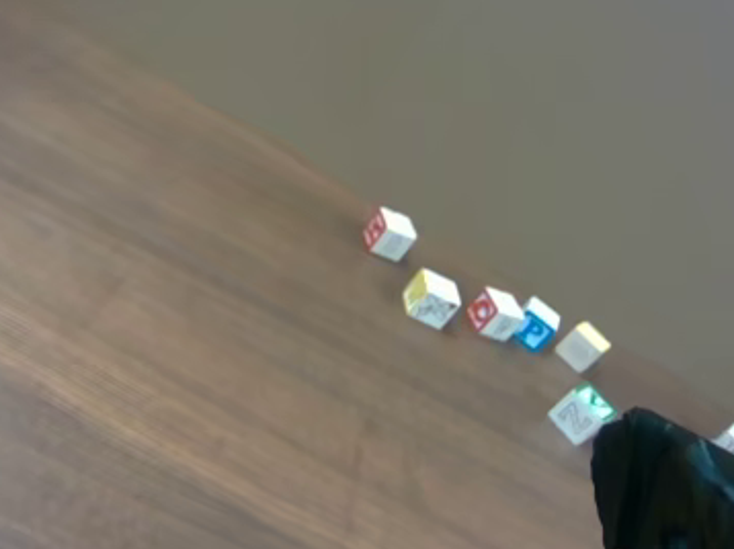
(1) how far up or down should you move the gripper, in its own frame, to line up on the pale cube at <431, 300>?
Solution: down 20.9 cm
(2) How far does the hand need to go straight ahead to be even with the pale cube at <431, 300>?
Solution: approx. 35.1 cm
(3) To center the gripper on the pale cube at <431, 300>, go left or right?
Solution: right
